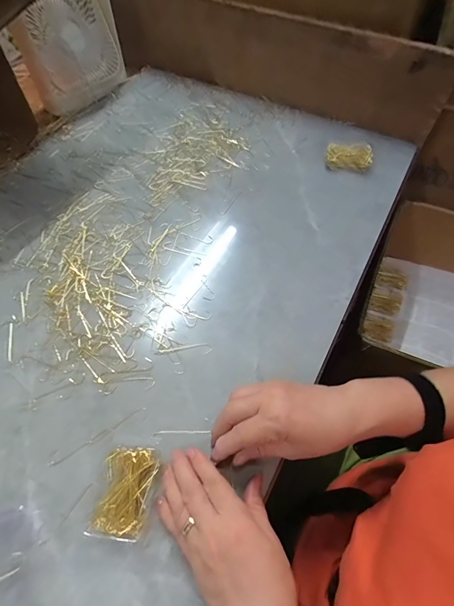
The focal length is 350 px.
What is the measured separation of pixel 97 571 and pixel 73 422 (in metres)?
0.133

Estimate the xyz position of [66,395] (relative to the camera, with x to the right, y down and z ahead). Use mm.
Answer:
(-175, 101, 379)

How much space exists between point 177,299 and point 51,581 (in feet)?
0.988

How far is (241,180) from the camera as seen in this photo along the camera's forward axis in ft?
1.916

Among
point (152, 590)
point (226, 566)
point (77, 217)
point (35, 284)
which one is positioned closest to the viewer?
point (226, 566)

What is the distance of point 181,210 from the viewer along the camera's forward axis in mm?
539

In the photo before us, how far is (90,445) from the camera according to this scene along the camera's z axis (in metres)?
0.352

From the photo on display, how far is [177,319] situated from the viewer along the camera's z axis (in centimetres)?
43.3

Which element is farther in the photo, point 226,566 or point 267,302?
point 267,302

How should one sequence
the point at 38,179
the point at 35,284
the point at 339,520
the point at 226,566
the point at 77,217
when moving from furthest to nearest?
the point at 38,179, the point at 77,217, the point at 35,284, the point at 339,520, the point at 226,566

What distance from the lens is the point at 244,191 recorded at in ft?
1.876

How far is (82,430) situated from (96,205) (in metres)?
0.348

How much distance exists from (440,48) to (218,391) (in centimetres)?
61.1

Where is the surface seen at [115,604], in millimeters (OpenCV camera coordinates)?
(-93, 250, 288)

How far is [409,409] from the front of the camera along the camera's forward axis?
31.3 cm

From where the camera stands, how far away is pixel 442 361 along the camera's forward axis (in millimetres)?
680

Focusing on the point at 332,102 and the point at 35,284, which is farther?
the point at 332,102

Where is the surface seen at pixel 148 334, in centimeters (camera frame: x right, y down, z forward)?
(-9.5, 3.8, 42.0)

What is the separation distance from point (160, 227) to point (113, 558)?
400mm

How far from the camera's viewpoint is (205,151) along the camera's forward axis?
626 millimetres

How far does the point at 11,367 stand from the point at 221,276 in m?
0.273

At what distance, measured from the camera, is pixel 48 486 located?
0.334 metres

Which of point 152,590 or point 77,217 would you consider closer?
point 152,590
